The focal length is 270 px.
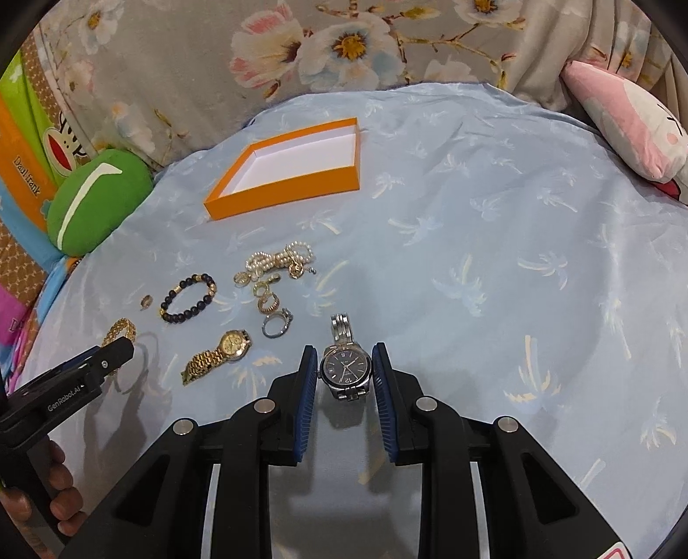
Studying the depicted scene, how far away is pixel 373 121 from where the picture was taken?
425 mm

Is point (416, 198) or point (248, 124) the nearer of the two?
point (416, 198)

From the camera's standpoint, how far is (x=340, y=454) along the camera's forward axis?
123 millimetres

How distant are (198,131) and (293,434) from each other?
2.372ft

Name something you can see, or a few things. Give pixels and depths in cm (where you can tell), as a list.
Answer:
- pink pillow (633, 124)
- green plush (96, 199)
- gold watch (221, 354): 17.9 cm
- black bead bracelet (190, 297)
- silver ring (275, 326)
- dark dial (345, 365): 11.6 cm

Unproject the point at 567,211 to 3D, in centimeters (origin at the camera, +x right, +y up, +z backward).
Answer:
(23.8, 7.5, -21.0)

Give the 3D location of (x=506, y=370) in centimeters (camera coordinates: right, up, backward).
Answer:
(9.5, -5.3, -13.2)

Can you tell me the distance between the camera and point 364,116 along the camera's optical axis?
0.43 metres

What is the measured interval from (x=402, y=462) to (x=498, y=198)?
0.27 metres

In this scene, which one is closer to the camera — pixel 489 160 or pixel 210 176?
pixel 489 160

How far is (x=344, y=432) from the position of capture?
13.2 centimetres

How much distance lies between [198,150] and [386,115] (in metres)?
0.49

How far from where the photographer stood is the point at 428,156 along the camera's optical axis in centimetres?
33.0

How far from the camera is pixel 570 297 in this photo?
0.15m

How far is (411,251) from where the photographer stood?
0.21m

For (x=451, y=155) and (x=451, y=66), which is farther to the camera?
(x=451, y=66)

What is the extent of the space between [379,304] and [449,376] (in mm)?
70

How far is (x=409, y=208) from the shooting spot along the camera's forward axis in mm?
256
